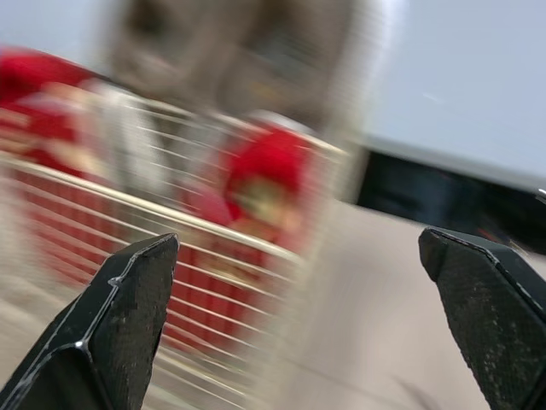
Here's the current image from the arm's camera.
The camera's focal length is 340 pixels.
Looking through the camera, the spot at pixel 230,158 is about 20.0 cm away.
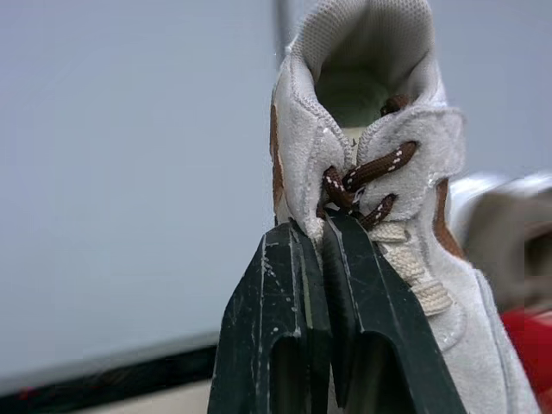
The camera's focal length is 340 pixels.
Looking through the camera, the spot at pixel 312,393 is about 6.1 cm away.
